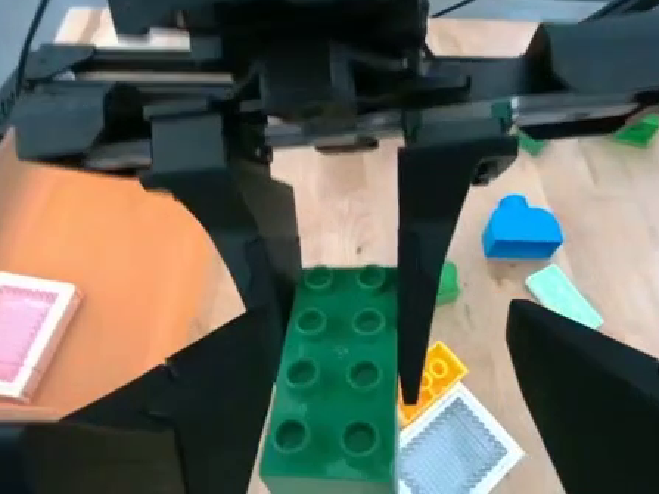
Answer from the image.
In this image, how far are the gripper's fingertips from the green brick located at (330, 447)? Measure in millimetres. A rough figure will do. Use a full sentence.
Right now, the green brick located at (330, 447) is 34 millimetres from the gripper tips.
